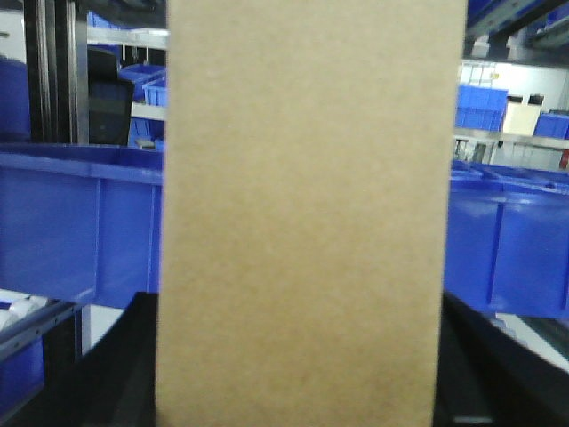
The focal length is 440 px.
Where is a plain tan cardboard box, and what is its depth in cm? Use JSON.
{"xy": [311, 214], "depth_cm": 7.7}
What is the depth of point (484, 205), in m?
0.588
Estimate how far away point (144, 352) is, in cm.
8.3
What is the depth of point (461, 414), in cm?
7.7
